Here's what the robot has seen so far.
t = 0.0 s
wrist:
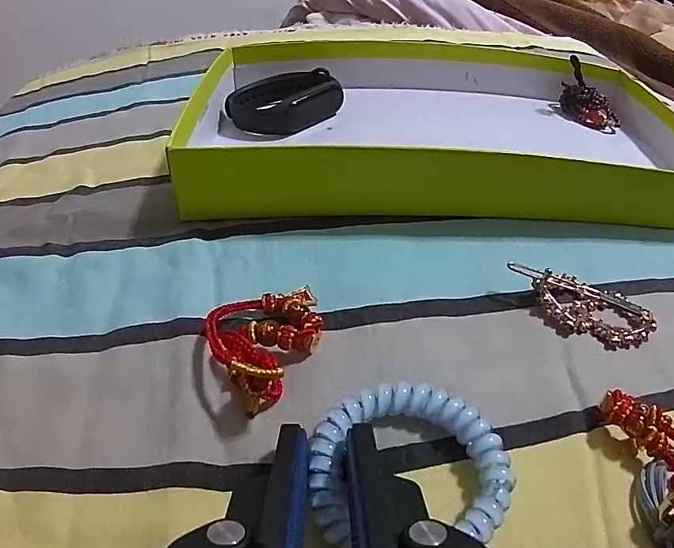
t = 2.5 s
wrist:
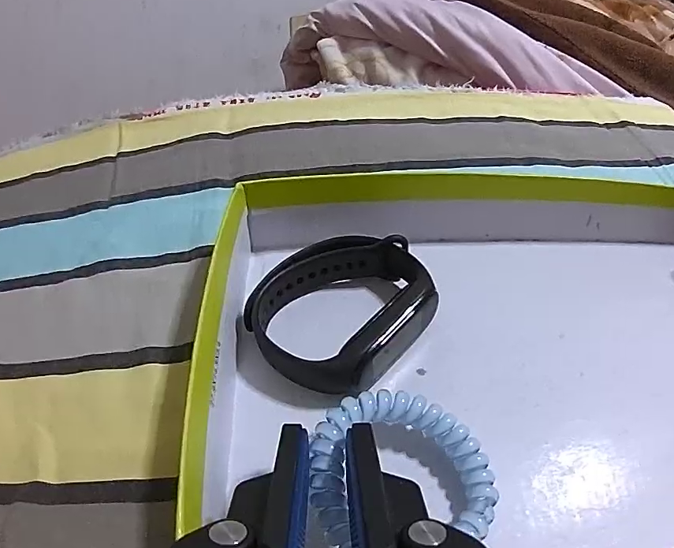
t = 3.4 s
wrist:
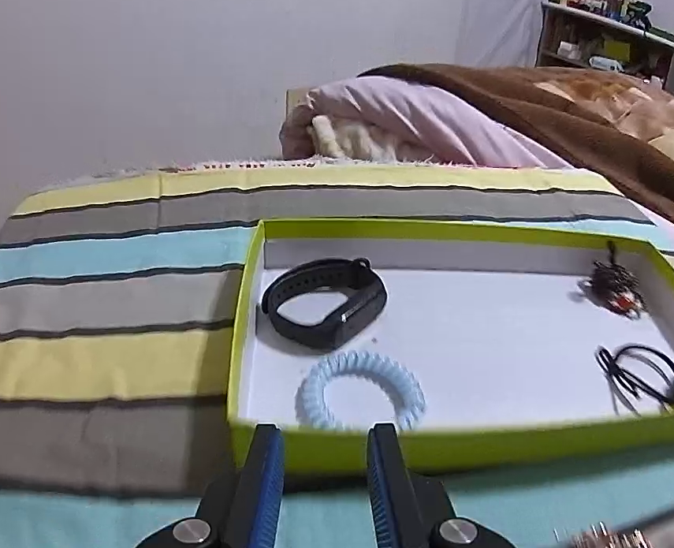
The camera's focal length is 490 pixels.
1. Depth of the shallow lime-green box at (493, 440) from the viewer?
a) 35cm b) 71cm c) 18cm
c)
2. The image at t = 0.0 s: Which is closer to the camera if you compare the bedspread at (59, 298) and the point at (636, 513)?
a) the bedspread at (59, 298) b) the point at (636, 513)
b)
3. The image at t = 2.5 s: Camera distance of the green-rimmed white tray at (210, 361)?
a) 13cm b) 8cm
a)
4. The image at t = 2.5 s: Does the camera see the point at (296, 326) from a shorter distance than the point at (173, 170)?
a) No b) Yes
b)
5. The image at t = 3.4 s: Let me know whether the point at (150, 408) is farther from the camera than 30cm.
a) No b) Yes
a)
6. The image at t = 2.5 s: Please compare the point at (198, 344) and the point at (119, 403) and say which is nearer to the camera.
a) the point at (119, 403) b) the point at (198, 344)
b)
